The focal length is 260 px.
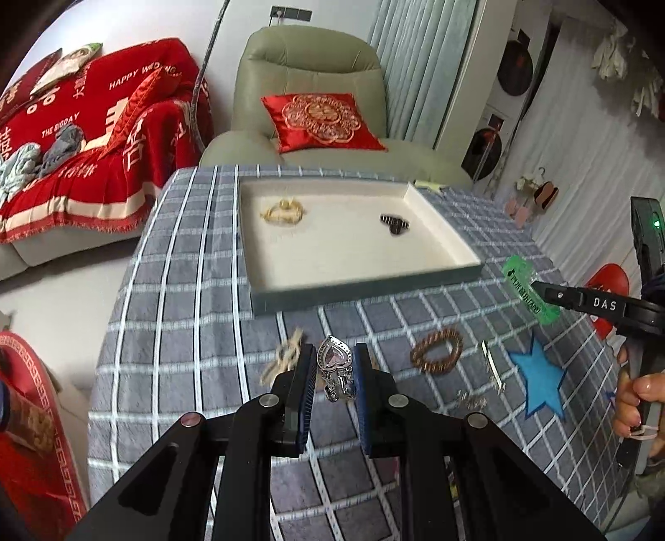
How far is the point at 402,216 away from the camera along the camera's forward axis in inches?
15.62

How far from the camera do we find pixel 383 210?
0.397 m

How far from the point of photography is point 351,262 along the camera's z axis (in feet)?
0.956

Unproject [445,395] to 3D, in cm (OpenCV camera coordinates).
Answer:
(10.1, 11.0, 19.6)

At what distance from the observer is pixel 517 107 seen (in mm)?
1398

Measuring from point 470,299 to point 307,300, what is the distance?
0.675 ft

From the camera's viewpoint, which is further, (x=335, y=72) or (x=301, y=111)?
(x=335, y=72)

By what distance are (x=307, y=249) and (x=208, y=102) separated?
1.366 metres

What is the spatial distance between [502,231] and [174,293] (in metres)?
0.590

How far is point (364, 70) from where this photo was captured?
105.3 cm

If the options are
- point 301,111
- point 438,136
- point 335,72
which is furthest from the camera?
point 438,136

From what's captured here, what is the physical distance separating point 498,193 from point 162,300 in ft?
8.976

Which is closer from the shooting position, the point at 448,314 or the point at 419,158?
the point at 448,314

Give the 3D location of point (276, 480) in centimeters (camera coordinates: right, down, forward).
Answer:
(-3.9, 14.0, 12.9)

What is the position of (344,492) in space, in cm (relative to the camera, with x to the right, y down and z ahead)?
(0.8, 15.2, 12.9)

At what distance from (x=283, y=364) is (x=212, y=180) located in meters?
0.336

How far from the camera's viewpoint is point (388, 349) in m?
0.222

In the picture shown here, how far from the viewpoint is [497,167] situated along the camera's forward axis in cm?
190.1

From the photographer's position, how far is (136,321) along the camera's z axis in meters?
0.185

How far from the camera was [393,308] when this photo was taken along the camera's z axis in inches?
10.18

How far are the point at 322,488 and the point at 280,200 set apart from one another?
0.347m

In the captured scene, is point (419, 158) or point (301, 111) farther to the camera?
point (419, 158)

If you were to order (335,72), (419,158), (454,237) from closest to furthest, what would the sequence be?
1. (454,237)
2. (419,158)
3. (335,72)
